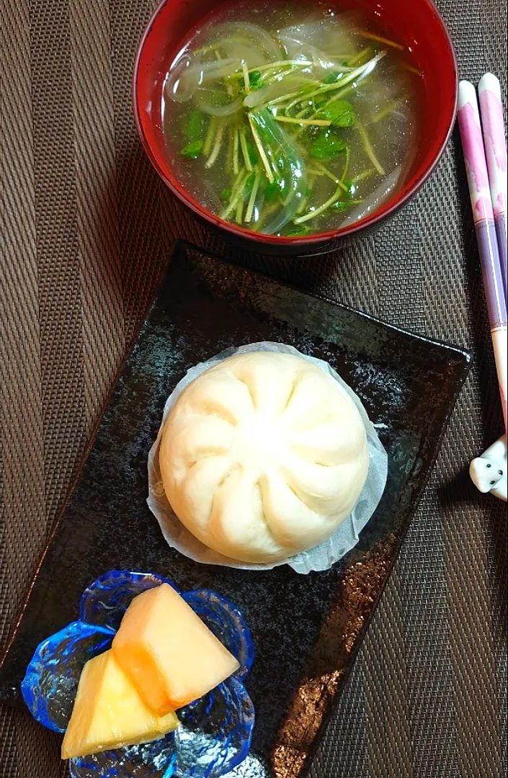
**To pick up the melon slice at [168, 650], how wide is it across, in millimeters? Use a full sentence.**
To fit around the melon slice at [168, 650], the fingers should spread 39 millimeters.

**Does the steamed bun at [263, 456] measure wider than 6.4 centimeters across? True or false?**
True.

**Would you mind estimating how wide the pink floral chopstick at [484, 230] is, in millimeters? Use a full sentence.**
To fit around the pink floral chopstick at [484, 230], the fingers should spread 8 millimeters.

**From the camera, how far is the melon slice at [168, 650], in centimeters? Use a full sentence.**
The melon slice at [168, 650] lies at roughly 44.0 centimeters from the camera.

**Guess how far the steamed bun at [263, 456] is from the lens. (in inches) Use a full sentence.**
From the viewpoint of this photo, the steamed bun at [263, 456] is 17.8 inches away.

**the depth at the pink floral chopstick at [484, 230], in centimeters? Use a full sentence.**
The estimated depth of the pink floral chopstick at [484, 230] from the camera is 49.3 centimeters.

